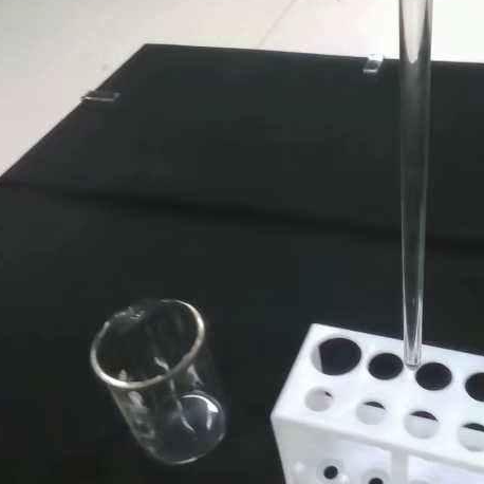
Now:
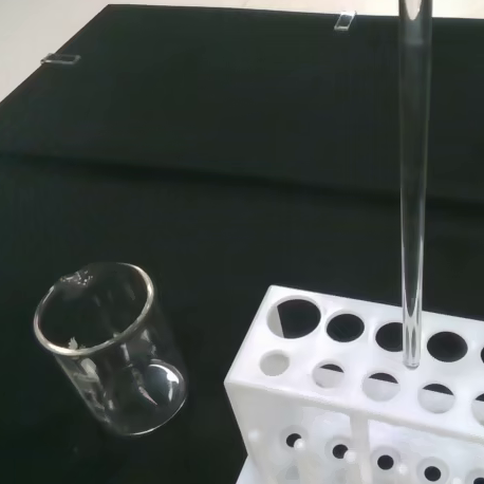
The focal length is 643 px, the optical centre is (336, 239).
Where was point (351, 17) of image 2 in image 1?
[379, 61]
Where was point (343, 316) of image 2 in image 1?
[384, 355]
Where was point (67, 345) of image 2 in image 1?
[118, 376]
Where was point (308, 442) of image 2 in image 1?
[348, 475]
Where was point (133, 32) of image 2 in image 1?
[169, 71]
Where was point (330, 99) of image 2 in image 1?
[359, 140]
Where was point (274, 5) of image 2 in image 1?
[304, 48]
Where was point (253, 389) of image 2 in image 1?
[298, 424]
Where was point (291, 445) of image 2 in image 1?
[330, 477]
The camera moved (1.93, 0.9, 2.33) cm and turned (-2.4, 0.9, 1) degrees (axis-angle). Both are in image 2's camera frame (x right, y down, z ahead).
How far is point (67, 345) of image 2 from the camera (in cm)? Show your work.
Same point in image 1: (118, 376)
Lens distortion: small
Without the rotation = (118, 376) rotated by (2.4, -0.9, -1) degrees = (111, 353)
Parallax in x = 111 - 67 = 44 px
Pixels from centre = 111 - 336 = -225 px
Depth = (focal length · move right - pixels from centre · move ahead) / parallax = (643 · 1.93 - (-225) · 2.33) / 44 = (1240.99 - (-524.25)) / 44 = 1765.24 / 44 = 40.1 cm
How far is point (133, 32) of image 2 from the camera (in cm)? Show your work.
Same point in image 1: (169, 71)
Lens distortion: small
Without the rotation = (169, 71) rotated by (2.4, -0.9, -1) degrees = (153, 44)
Parallax in x = 153 - 133 = 20 px
Pixels from centre = 153 - 336 = -183 px
Depth = (focal length · move right - pixels from centre · move ahead) / parallax = (643 · 1.93 - (-183) · 2.33) / 20 = (1240.99 - (-426.39)) / 20 = 1667.38 / 20 = 83.4 cm
